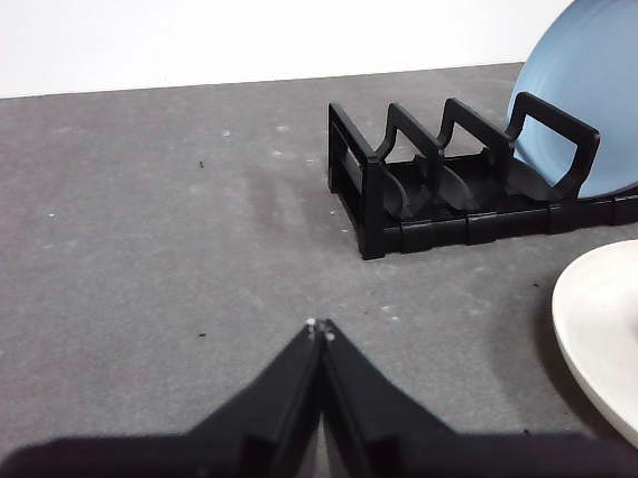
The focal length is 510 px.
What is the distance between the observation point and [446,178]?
42.9 centimetres

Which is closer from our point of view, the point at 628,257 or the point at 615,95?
the point at 628,257

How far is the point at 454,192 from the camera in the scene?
0.42 metres

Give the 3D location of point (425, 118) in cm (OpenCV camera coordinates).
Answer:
(12.9, -14.6, 61.5)

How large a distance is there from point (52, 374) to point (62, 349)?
0.02 metres

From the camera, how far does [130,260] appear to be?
14.43 inches

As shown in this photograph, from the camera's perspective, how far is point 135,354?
29.0cm

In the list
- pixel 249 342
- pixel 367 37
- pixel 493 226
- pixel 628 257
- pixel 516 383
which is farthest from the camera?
pixel 367 37

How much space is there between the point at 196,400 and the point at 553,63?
0.43 metres

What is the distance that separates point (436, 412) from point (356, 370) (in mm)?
176

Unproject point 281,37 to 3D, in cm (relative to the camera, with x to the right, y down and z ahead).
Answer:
(-5.4, -29.2, 73.8)

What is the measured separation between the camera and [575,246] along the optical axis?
0.38 metres

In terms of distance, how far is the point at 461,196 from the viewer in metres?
0.41

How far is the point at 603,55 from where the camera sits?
434 millimetres

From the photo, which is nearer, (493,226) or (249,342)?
(249,342)

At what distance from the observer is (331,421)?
0.344ft

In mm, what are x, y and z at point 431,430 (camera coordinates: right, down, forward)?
(17, 29, 79)

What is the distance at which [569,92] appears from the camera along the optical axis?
1.500 feet

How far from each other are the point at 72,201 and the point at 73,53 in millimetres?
355

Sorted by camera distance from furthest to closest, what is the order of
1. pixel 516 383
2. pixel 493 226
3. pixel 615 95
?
pixel 615 95, pixel 493 226, pixel 516 383

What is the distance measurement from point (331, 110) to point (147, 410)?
0.27 m

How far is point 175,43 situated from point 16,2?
19.9cm

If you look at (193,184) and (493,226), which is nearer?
(493,226)
